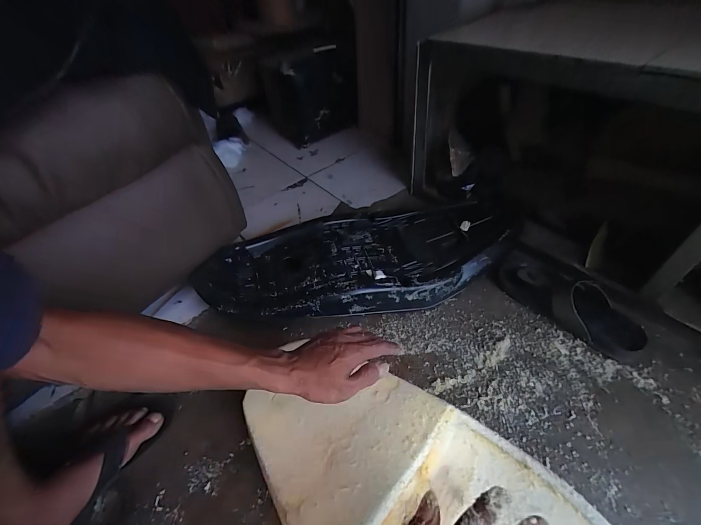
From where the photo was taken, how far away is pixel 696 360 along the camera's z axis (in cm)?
53.8

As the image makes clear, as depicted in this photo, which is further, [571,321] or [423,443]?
[571,321]

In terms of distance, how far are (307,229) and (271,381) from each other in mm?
434

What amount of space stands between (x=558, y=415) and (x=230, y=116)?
52.85 inches

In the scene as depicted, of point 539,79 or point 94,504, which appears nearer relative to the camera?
point 94,504

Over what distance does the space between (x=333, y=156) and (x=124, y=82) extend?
72.7cm

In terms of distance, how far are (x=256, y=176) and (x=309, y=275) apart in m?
0.591

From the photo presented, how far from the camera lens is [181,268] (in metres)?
0.615

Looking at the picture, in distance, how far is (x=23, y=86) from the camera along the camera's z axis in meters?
0.394

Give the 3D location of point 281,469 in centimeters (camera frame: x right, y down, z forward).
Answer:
(-9.0, 26.8, 40.6)

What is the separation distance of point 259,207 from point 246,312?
17.75 inches

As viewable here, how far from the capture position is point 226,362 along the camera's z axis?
0.343 meters

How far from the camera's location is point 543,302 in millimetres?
626

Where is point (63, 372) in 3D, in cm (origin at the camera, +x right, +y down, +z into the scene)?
(-27.4, 10.5, 29.8)

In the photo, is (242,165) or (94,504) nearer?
(94,504)

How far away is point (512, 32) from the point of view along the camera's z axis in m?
0.827

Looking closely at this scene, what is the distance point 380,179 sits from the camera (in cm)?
96.2

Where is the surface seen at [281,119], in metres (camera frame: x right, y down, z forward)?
(-0.264, -0.542, 1.182)

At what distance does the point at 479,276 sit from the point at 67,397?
0.861 m

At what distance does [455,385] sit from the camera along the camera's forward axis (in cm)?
54.9

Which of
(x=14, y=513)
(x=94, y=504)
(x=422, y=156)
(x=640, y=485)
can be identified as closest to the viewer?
(x=14, y=513)

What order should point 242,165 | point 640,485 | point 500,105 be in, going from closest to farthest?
point 640,485 < point 500,105 < point 242,165

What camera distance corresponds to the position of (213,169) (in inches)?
23.27
